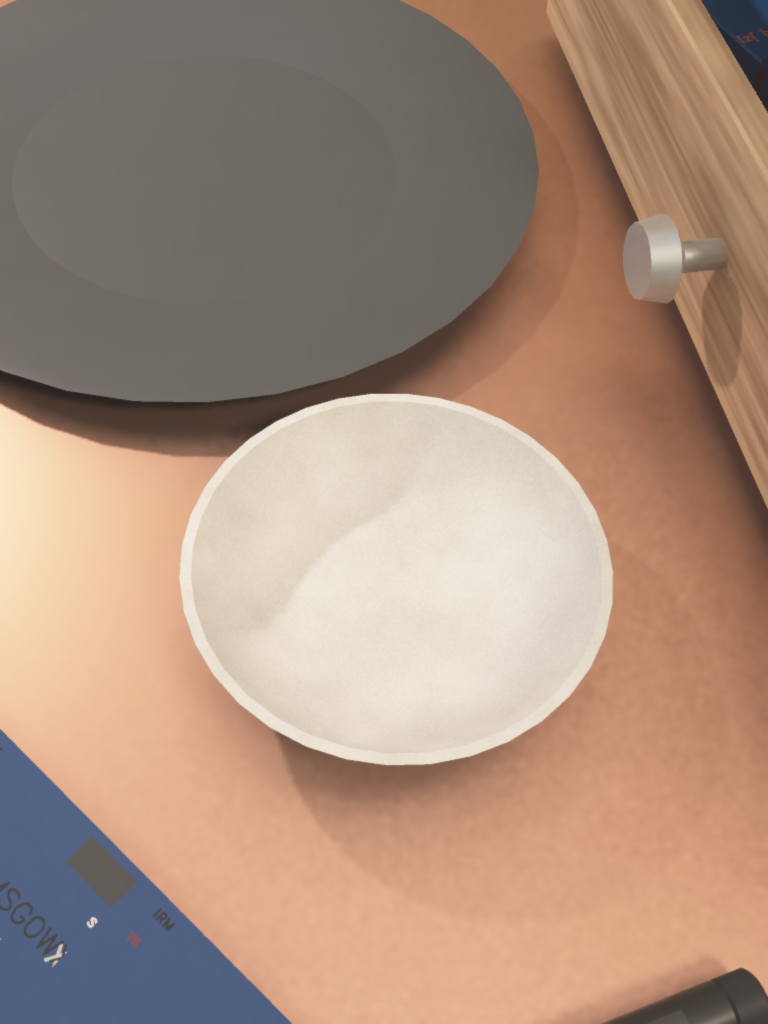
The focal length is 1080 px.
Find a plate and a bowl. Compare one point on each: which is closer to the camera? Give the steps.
Plate: at (244, 191), depth ≈ 41.5 cm
Bowl: at (396, 579), depth ≈ 32.0 cm
Compare the depths: 32.0 < 41.5
Answer: bowl
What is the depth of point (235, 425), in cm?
35.5
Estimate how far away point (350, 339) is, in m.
0.361
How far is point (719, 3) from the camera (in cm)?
41.6
